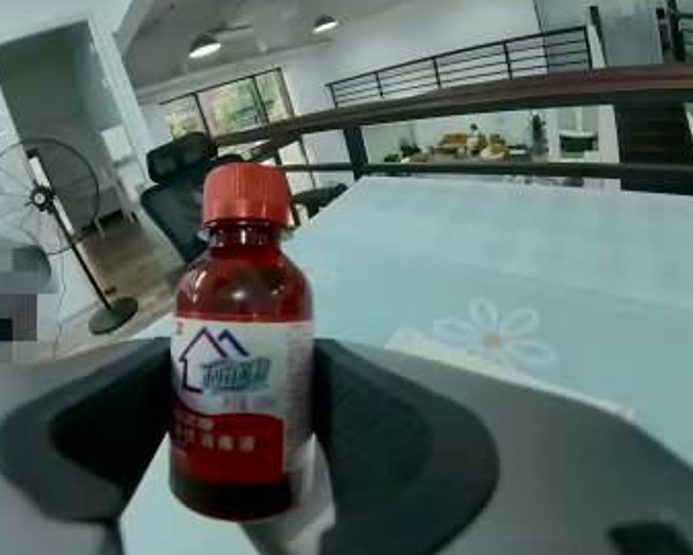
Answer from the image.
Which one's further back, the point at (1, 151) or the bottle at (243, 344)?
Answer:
The point at (1, 151).
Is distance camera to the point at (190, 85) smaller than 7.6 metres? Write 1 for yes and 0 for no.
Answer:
1
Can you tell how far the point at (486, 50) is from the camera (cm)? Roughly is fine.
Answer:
Approx. 479 centimetres.
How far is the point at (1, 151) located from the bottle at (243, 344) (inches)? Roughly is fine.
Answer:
Approx. 110 inches.
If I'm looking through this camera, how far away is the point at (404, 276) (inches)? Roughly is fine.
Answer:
Approx. 23 inches.
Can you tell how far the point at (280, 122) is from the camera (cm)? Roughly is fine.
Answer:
Approx. 128 centimetres.
